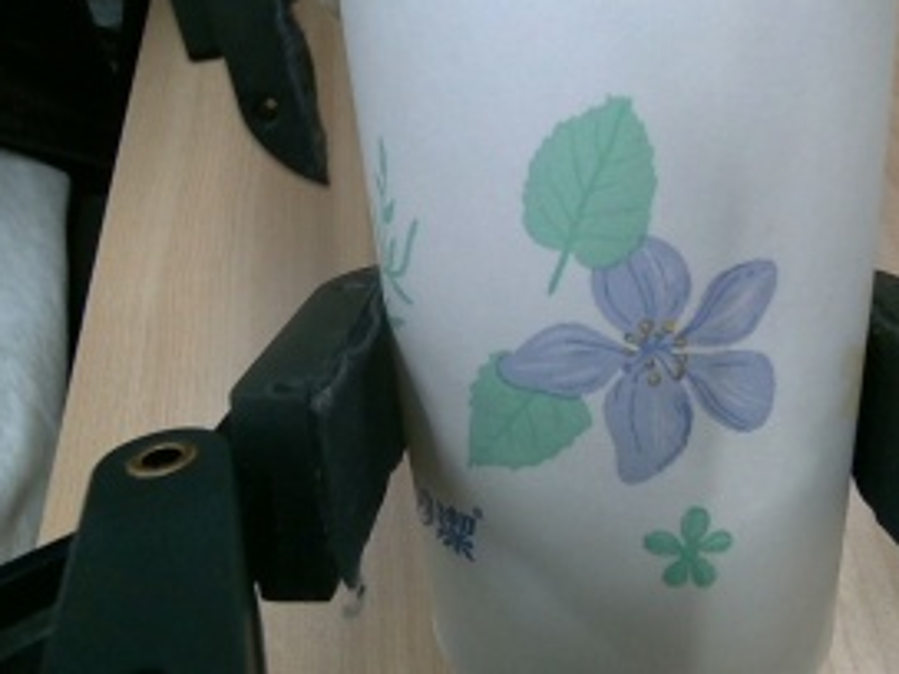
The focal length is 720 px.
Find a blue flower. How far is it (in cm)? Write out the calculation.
Position in the image: (669, 365)
Opposite edges: (605, 417), (767, 261)
Size in pixels = sqrt((767 - 605)^2 + (417 - 261)^2) = 225 px
True size: about 2.1 cm
Distance from the camera = focal length * true size / size in pixels = 720 * 2.1 / 225 = 6.7 cm
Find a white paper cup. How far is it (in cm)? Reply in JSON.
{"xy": [619, 37], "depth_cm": 5.9}
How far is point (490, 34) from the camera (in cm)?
6.1
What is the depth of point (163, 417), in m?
0.196
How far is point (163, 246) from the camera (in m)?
0.228
